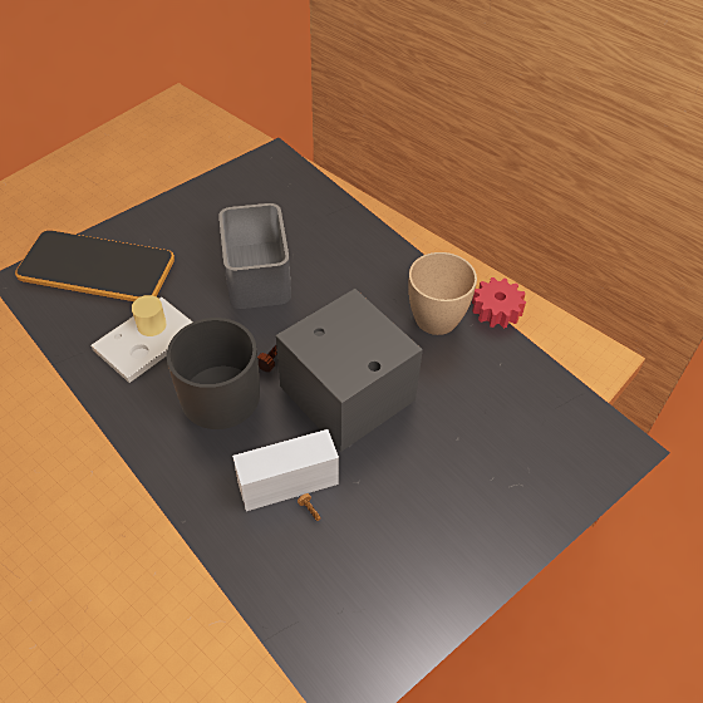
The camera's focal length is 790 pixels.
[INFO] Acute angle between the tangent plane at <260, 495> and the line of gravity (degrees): 0°
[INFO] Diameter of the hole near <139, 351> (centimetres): 2 cm
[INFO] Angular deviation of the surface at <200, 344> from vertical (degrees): 1°
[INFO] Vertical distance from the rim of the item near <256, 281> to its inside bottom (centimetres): 5 cm
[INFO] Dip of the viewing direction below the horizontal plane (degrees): 52°
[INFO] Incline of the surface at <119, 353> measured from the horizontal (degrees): 0°
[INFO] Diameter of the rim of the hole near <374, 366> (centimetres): 1 cm
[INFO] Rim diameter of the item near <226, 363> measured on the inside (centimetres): 7 cm
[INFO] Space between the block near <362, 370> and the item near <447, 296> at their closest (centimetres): 5 cm
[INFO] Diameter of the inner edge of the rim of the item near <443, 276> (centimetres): 6 cm
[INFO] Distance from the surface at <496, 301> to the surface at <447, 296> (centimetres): 5 cm
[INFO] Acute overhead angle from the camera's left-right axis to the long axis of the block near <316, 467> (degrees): 19°
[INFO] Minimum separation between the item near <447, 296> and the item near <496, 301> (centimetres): 1 cm
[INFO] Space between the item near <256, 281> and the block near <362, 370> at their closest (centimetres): 8 cm
